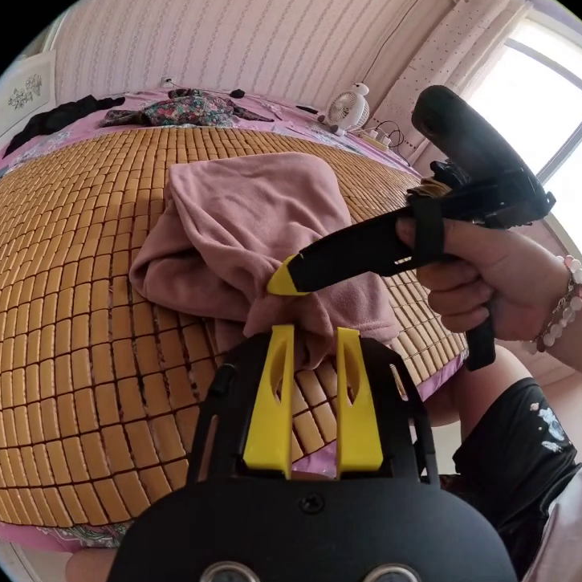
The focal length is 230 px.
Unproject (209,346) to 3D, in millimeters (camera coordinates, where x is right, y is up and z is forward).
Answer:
(-85, -54, 222)

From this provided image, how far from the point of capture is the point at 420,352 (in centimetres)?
30.2

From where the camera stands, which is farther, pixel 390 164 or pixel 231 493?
pixel 390 164

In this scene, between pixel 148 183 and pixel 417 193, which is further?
pixel 417 193

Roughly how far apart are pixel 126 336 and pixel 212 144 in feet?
1.804

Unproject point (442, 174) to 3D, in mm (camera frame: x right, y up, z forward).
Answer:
(515, 438, 639)

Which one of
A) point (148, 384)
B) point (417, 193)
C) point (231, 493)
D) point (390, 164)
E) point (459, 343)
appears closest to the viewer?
point (231, 493)

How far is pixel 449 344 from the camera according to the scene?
34.0 cm

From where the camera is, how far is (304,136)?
2.845 ft

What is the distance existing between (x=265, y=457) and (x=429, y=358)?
33.7 centimetres

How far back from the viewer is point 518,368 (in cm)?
28.1

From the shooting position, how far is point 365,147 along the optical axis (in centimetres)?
116.4

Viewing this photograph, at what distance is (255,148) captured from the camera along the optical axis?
59.9 cm

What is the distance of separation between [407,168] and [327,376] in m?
1.473

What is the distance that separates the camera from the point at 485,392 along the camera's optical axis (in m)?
0.296

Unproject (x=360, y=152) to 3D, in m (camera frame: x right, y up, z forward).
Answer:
(0.323, 0.705, 1.001)

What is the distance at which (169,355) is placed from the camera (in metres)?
0.204

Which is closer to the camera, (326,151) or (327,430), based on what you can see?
(327,430)

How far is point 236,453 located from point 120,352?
0.661 feet

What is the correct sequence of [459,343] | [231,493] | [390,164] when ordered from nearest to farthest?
[231,493], [459,343], [390,164]

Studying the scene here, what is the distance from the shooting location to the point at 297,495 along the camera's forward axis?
0.133 feet

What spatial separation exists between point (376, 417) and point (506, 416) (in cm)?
39.8

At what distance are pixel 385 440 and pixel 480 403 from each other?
43.2 centimetres
